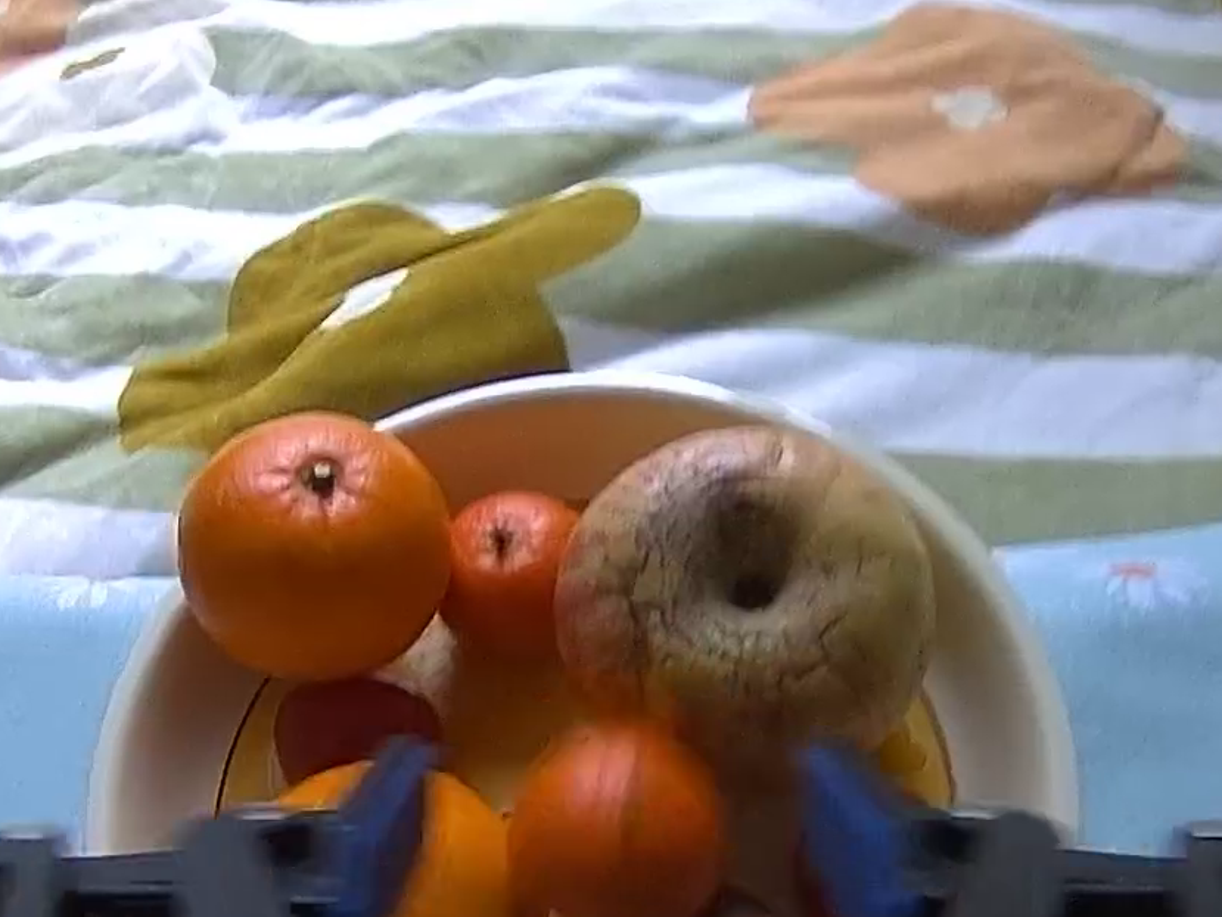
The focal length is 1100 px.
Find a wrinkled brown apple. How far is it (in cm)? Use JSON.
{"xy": [748, 594], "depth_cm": 19.7}
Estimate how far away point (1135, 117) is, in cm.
64.7
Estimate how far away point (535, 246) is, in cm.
58.5
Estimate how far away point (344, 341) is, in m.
0.56
